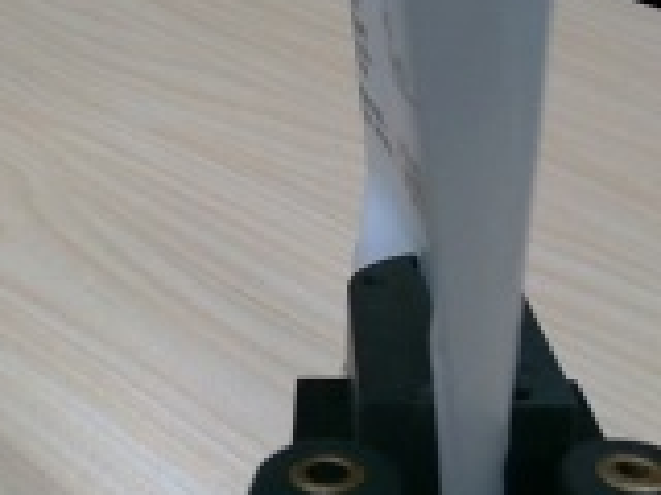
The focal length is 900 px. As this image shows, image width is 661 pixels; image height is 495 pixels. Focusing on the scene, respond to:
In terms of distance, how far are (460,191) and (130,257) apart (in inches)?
9.37

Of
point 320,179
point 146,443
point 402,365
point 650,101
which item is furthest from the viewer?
point 650,101

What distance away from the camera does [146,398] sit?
247 mm

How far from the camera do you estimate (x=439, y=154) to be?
6.6cm

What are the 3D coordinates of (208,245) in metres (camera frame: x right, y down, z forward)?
(-0.041, -0.001, 0.301)

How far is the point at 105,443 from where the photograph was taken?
23.4cm

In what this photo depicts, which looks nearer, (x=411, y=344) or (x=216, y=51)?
(x=411, y=344)

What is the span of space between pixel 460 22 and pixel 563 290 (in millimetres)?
244

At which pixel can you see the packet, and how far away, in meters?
(464, 92), 0.065 meters

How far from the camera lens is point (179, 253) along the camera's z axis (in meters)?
0.296

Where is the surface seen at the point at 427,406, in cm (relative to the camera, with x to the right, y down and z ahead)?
(0.9, 1.4, 7.9)

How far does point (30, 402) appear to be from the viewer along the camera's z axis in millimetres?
243

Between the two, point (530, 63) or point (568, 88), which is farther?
point (568, 88)

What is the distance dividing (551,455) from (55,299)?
22.4 centimetres

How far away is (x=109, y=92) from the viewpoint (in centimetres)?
37.6

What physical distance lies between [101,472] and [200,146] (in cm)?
15.4

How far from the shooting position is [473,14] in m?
0.062

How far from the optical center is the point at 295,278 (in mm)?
290
